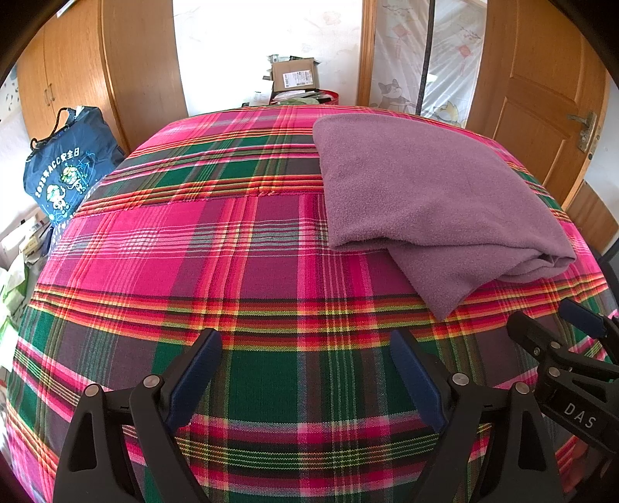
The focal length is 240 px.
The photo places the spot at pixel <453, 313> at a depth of 125 millimetres.
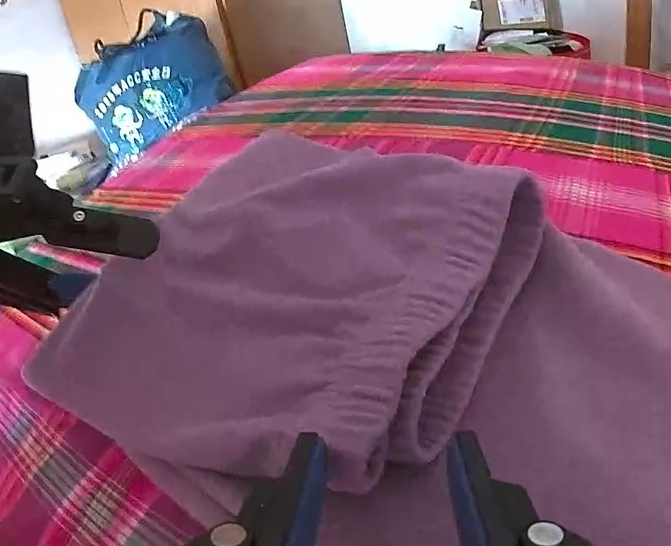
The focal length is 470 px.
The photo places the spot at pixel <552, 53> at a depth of 994 millimetres.
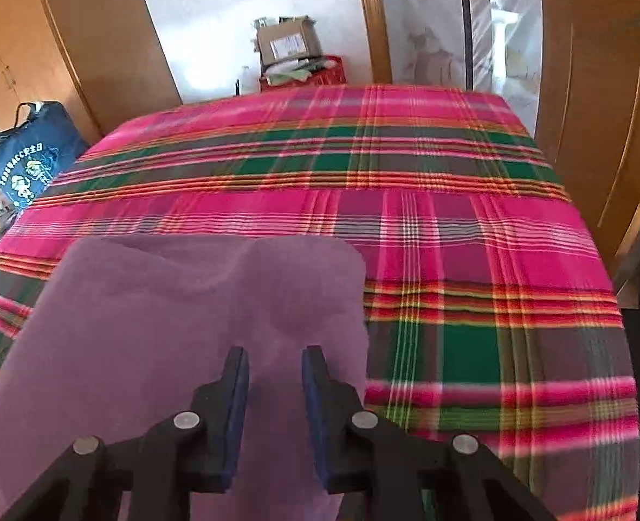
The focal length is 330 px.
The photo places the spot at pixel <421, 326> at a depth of 181 millimetres.
